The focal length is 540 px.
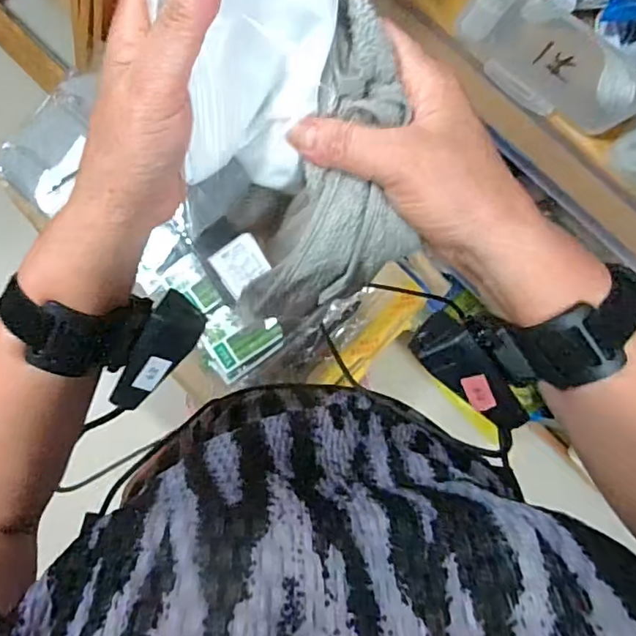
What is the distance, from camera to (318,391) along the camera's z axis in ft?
1.55

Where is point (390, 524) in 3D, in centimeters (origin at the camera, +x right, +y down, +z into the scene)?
(2.5, 8.0, 23.0)

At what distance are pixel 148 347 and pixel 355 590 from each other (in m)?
0.15

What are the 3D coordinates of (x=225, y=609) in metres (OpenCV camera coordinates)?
(-0.033, 0.095, 0.184)

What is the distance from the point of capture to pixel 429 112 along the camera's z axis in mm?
255

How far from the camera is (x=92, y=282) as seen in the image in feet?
0.79

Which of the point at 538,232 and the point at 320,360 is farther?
the point at 320,360

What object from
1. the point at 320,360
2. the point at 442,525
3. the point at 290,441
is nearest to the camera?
the point at 442,525

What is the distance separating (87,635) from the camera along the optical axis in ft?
0.60

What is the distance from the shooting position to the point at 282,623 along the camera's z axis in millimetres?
189

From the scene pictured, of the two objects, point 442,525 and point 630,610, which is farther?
point 442,525

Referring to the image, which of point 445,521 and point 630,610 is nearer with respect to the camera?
point 630,610

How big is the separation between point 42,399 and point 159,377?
6.2 centimetres

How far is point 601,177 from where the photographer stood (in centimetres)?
58.4

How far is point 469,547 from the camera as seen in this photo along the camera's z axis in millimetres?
220

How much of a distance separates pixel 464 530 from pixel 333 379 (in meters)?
0.74

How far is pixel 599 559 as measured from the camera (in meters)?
0.22

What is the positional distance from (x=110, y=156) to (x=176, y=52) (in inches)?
2.05

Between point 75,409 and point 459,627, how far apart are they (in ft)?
0.68

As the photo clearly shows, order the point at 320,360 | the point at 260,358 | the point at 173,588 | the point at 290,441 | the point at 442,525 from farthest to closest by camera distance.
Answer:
the point at 320,360 → the point at 260,358 → the point at 290,441 → the point at 442,525 → the point at 173,588

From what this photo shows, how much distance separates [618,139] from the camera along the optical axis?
0.55 m

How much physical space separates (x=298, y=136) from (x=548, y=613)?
20.9cm

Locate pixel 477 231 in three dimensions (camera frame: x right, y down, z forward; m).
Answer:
(0.069, -0.041, 0.261)
